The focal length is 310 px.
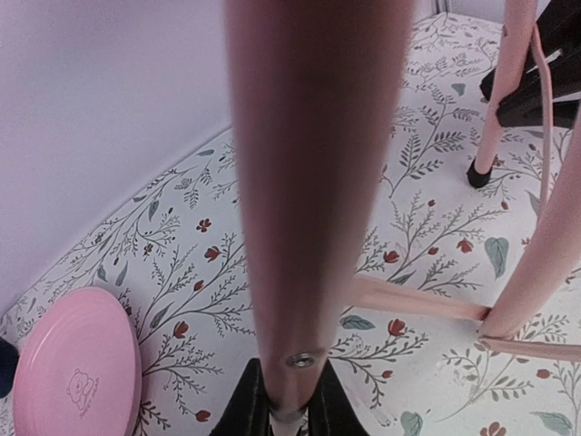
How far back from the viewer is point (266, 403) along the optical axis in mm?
67

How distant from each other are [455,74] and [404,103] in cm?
9.8

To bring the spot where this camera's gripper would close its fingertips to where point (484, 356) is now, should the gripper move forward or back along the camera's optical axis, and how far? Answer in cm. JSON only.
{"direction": "forward", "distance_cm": 5.3}

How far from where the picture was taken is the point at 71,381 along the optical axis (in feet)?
0.718

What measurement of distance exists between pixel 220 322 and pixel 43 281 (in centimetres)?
33.0

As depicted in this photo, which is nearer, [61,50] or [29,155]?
[61,50]

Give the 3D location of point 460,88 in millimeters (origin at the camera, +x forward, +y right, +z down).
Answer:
(310, 207, -150)

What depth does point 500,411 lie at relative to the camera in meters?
0.122

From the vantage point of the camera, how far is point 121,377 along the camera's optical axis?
20.9cm

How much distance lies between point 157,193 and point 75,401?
0.858ft

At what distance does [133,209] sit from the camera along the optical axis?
0.367 meters

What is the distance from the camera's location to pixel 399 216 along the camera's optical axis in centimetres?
23.1

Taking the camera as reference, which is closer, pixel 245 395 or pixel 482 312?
pixel 245 395

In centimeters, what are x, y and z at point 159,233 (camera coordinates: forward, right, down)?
(31.6, -13.9, 2.2)

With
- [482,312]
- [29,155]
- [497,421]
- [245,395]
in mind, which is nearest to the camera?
[245,395]

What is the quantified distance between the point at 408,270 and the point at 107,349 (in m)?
0.262

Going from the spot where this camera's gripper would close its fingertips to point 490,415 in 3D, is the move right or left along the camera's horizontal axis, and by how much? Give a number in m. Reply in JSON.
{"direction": "right", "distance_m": 0.114}

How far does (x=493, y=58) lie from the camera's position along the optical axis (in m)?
0.331

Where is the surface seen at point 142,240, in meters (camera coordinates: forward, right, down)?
(0.320, -0.162, 0.029)

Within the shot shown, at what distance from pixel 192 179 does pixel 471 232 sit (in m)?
0.302

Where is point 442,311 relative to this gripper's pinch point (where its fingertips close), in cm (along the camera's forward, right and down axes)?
(8.0, 9.8, 1.0)

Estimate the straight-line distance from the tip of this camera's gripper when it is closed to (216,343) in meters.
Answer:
0.138

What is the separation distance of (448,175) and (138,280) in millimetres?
308

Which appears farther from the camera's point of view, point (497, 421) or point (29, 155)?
point (29, 155)

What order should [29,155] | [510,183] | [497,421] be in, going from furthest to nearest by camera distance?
[29,155]
[510,183]
[497,421]

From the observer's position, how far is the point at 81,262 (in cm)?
33.8

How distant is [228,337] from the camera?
21.4 centimetres
